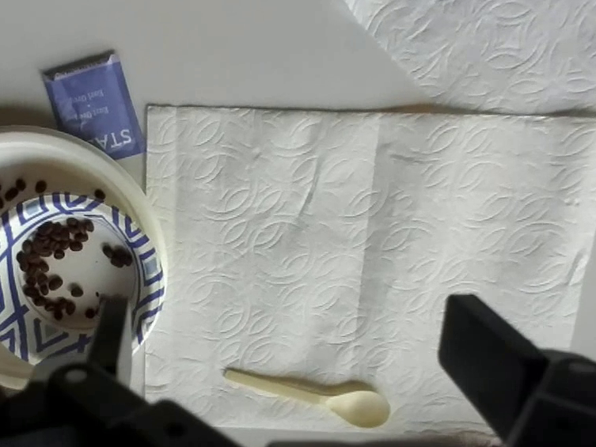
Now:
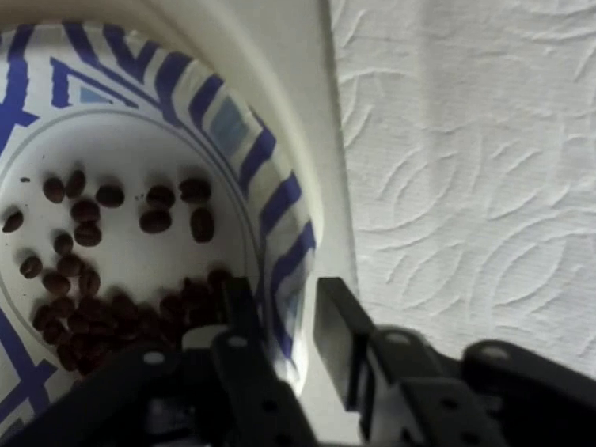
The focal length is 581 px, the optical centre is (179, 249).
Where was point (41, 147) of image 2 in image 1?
[28, 223]
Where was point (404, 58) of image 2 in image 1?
[169, 212]
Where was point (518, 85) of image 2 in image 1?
[208, 230]
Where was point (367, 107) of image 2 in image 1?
[160, 228]
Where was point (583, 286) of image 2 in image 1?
[224, 298]
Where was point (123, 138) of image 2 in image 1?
[66, 225]
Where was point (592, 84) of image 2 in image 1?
[229, 234]
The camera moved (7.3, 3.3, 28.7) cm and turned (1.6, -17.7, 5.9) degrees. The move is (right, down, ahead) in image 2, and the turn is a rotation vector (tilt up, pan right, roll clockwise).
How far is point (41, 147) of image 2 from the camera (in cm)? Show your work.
In image 1: (28, 223)
Lens distortion: small
With the camera's turn undone = (28, 223) rotated by (-1.6, 17.7, -5.9) degrees = (210, 246)
Shift in x = 210 - 41 = 169 px
Pixels from centre = 210 - 179 = 31 px
Depth = (focal length * move right - pixels from centre * move ahead) / shift = (581 * 7.3 - 31 * 28.7) / 169 = (4241.3 - 889.7) / 169 = 3351.6 / 169 = 19.8 cm
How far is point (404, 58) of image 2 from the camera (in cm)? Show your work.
In image 1: (169, 212)
Lens distortion: small
With the camera's turn undone = (169, 212) rotated by (-1.6, 17.7, -5.9) degrees = (350, 219)
Shift in y = 219 - 58 = 161 px
Pixels from centre = 219 - 249 = -30 px
Depth = (focal length * move down - pixels from centre * move ahead) / shift = (581 * 3.3 - (-30) * 28.7) / 161 = (1917.3 - (-861)) / 161 = 2778.3 / 161 = 17.3 cm
